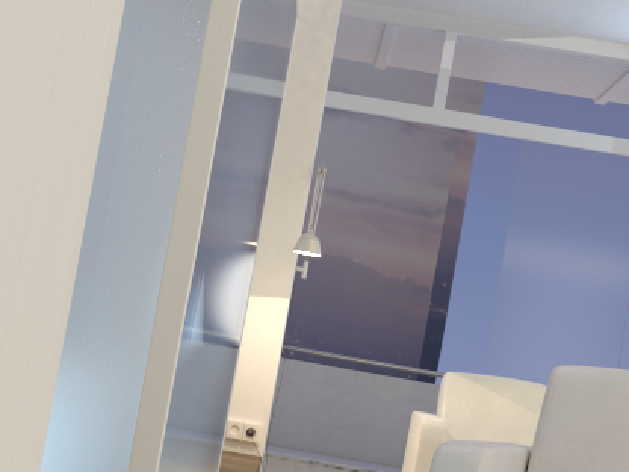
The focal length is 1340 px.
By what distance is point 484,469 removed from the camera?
344 centimetres

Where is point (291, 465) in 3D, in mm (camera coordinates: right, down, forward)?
(-172, 1673, 9731)

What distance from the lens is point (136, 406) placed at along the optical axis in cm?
168

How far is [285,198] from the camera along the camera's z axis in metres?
7.80

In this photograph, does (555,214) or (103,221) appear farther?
(555,214)

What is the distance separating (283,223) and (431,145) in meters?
9.78

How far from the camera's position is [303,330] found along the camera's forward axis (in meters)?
16.1

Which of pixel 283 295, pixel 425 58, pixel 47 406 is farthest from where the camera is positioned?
pixel 425 58

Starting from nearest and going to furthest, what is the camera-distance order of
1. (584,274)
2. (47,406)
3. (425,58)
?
(47,406)
(584,274)
(425,58)

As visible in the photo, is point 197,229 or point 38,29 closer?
point 38,29

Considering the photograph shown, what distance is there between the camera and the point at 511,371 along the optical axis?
1032 centimetres

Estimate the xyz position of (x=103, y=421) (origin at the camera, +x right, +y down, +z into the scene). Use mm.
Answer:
(-267, 234, 1675)

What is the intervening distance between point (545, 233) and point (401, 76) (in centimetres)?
746

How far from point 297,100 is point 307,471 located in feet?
9.53

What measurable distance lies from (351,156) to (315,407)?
5697 millimetres

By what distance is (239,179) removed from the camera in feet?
7.54

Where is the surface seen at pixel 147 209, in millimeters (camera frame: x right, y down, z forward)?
(-213, -34, 1702)

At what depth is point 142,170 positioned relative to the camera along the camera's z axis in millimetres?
1708

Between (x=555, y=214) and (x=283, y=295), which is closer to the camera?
(x=283, y=295)

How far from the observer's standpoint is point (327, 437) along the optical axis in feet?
37.2

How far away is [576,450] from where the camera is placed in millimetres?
3900

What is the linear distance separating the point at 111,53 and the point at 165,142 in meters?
1.01

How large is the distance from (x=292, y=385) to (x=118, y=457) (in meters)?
9.75
